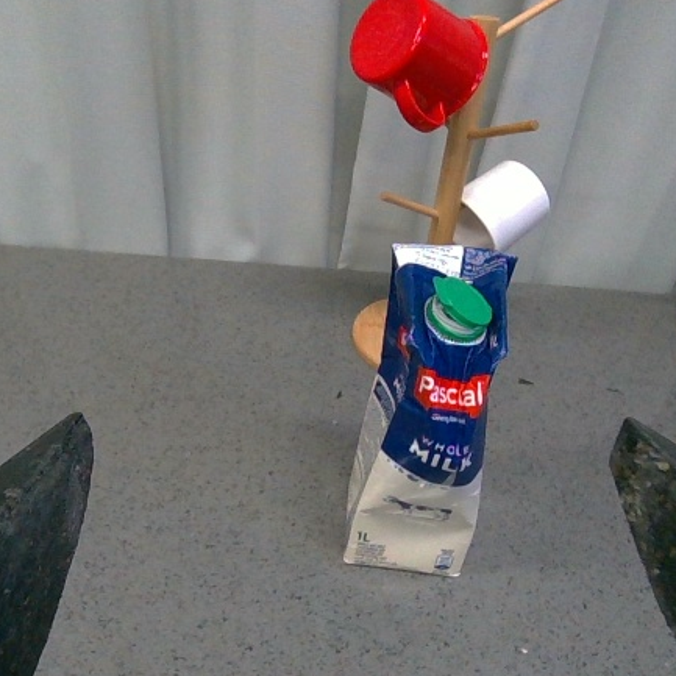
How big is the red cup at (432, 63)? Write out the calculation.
Real size ≈ 9.1 cm
Edge pixels: (370, 6), (468, 97)
Apparent size = √((468 - 370)² + (97 - 6)²) = 134 px
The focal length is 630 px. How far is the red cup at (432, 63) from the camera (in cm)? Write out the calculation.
Distance = focal length · real size / apparent size = 630 · 9.1 / 134 = 42.8 cm
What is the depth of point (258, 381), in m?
0.55
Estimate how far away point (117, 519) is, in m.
0.42
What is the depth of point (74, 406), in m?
0.51
